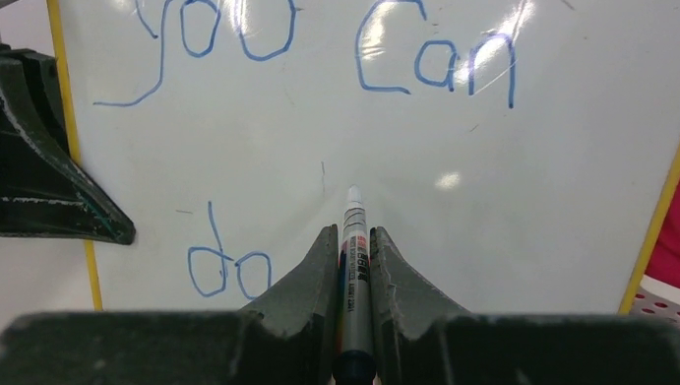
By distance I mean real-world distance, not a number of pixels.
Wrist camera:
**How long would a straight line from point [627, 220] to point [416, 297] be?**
~8.2 inches

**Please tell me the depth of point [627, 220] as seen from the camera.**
~9.1 inches

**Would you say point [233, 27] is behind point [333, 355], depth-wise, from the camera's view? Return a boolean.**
true

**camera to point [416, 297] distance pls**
~3.3 inches

